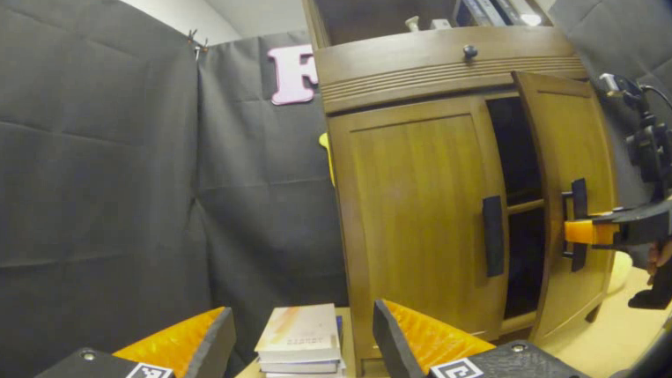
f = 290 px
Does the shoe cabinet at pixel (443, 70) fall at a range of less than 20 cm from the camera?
no
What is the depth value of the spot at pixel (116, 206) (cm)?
64.2 cm
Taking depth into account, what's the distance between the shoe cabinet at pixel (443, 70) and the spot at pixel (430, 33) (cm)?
10.3 cm
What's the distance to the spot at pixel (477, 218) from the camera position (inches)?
17.2 in
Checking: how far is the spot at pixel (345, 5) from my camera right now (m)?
0.797 m
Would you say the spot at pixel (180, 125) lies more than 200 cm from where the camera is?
no
